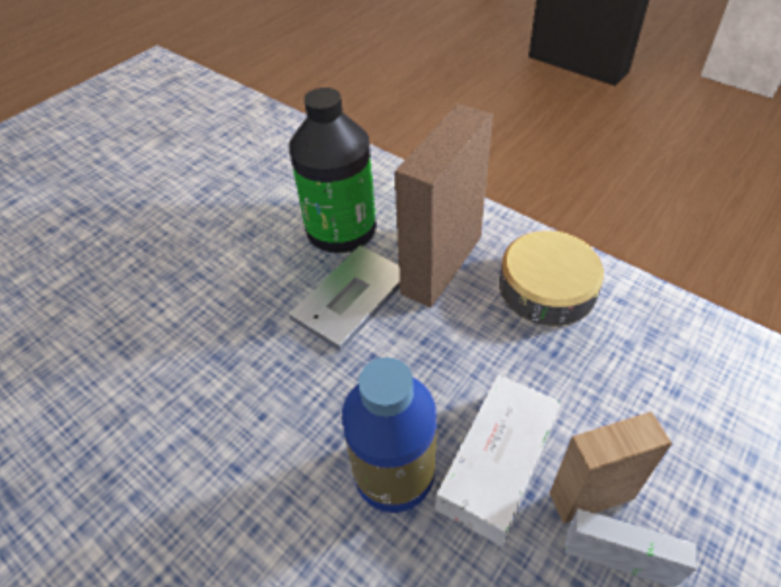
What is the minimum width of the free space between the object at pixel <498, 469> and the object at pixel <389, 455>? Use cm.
0.9 cm
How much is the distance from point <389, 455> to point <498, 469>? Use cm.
9.1 cm
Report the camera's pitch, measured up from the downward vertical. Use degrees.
39°
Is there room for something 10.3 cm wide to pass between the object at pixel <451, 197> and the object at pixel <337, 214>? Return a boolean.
false
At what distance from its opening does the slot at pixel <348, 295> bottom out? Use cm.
0.8 cm
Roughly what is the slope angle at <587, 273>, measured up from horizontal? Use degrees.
1°
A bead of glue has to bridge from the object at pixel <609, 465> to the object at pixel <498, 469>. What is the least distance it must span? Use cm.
1.4 cm
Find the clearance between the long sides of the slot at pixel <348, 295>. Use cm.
1.7 cm
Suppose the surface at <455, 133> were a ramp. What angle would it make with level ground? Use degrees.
0°
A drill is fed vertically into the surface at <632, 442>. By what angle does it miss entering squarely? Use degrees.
1°
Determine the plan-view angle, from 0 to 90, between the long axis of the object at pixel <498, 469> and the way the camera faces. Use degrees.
33°
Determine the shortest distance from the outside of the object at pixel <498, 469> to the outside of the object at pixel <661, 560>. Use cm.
3.3 cm
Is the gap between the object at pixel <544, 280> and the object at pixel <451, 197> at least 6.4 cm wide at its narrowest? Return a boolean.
false
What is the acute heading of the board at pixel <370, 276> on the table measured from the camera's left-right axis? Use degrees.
53°
